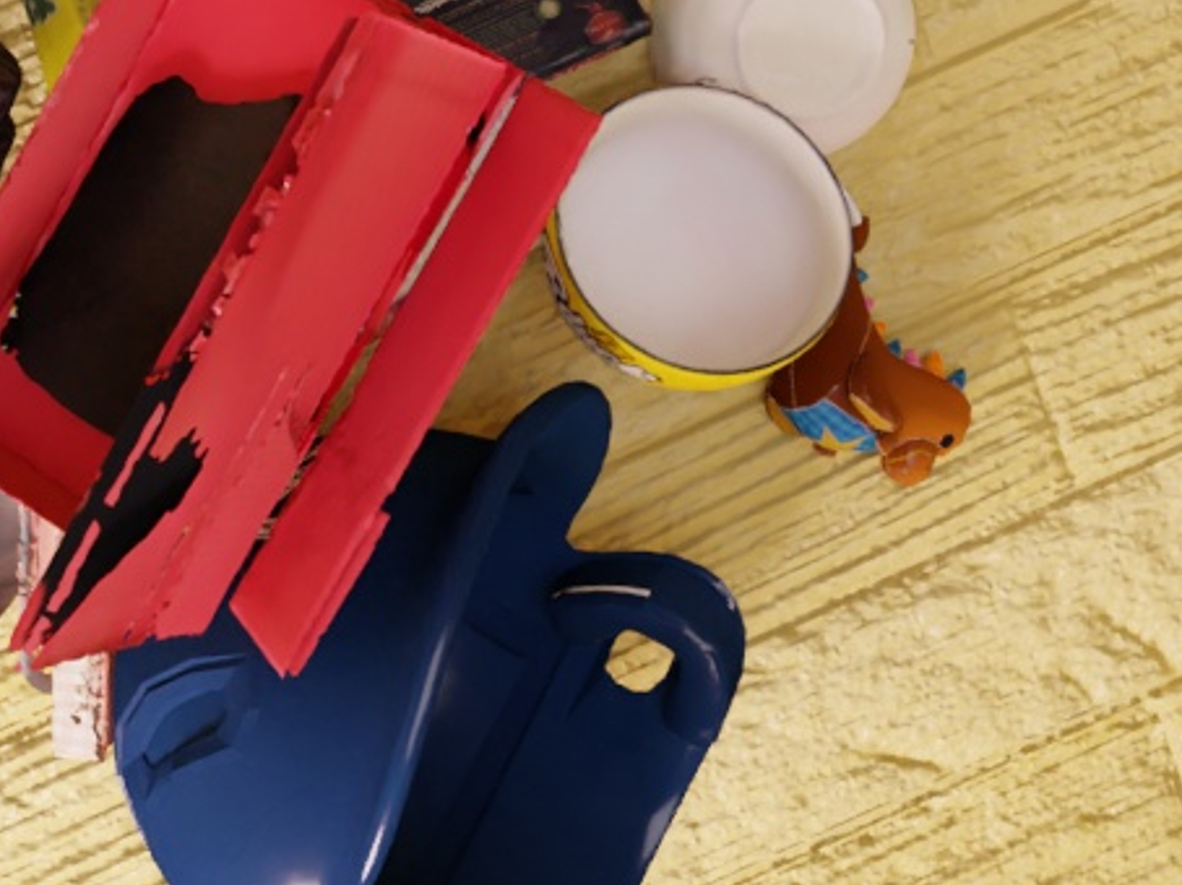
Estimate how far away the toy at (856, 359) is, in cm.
99.0
